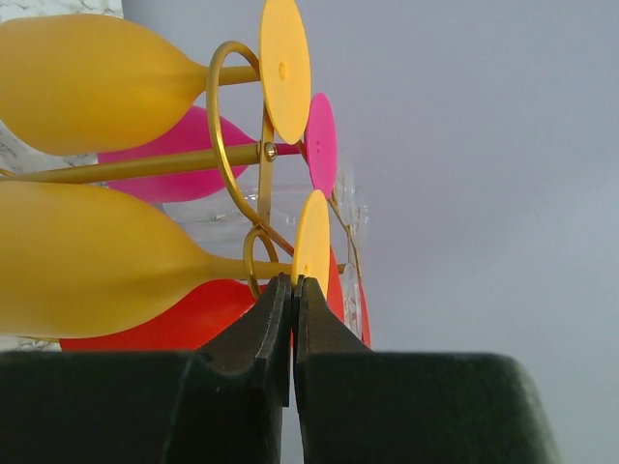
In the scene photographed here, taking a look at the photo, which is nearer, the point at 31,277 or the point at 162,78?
the point at 31,277

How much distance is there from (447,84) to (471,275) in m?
0.247

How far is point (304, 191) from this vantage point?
21.53 inches

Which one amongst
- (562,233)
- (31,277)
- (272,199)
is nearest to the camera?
(31,277)

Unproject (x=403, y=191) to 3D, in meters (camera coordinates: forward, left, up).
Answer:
(0.509, -0.122, 0.060)

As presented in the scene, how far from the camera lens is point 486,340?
50.9 centimetres

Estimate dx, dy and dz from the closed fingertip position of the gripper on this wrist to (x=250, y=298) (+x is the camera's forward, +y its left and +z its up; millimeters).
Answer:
(103, 34, -22)

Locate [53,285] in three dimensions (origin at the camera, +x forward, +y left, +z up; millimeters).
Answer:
(161, 111, -21)

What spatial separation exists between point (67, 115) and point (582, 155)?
50.9 centimetres

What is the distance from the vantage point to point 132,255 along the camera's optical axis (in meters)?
0.168

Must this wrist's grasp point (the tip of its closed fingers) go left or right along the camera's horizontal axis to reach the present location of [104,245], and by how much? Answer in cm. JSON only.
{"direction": "left", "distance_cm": 8.4}

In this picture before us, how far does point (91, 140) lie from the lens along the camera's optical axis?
21.6cm

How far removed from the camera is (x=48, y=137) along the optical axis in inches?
8.58

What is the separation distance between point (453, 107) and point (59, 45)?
0.419 m

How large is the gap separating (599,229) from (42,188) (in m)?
0.542

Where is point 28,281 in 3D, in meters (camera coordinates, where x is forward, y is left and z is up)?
(0.160, 0.121, -0.019)

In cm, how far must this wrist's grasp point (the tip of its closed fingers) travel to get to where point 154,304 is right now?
7.3

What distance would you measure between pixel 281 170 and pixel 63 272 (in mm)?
408

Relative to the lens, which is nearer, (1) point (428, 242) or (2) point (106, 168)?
(2) point (106, 168)

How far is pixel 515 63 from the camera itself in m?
0.445

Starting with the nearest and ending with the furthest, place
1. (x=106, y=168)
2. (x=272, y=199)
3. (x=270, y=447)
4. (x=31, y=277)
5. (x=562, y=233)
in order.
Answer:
(x=270, y=447) → (x=31, y=277) → (x=106, y=168) → (x=562, y=233) → (x=272, y=199)

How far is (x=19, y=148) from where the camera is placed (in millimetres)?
393

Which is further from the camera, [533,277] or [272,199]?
[272,199]

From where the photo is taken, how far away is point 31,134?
218 mm

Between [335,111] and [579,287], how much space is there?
0.386 meters

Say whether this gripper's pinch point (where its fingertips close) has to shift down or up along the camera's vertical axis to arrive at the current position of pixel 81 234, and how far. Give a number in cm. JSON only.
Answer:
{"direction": "up", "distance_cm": 2.0}

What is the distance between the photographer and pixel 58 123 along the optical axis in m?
0.209
